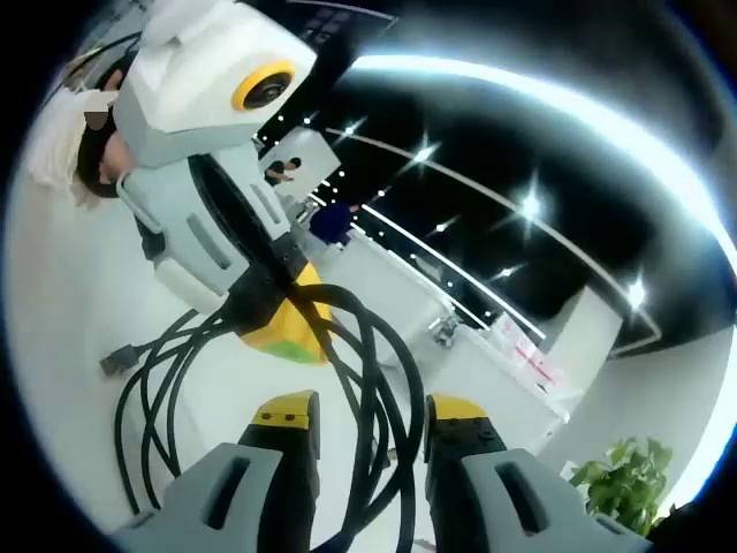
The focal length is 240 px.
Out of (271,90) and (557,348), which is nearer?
(271,90)

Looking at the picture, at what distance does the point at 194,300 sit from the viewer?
6.9cm

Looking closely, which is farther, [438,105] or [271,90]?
[438,105]

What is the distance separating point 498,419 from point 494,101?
8.817 feet

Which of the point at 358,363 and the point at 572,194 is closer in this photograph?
the point at 358,363

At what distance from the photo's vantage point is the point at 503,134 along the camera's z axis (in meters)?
2.066

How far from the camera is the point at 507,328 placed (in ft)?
1.842

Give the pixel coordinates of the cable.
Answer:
[370,381]

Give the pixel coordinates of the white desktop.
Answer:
(69, 300)

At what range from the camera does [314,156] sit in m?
4.435

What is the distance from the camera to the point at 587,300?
2.123 metres

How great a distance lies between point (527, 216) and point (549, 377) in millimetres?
2658

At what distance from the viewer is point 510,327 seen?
0.560 metres

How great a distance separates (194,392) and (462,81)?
2.940 metres

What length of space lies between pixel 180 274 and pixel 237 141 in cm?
7.4

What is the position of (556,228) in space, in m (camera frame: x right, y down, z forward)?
(2.180, -0.601, 2.381)

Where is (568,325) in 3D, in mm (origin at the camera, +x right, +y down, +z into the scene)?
(2154, 549, 2132)

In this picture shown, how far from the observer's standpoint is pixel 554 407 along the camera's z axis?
41.7 centimetres

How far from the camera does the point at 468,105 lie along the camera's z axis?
81.67 inches
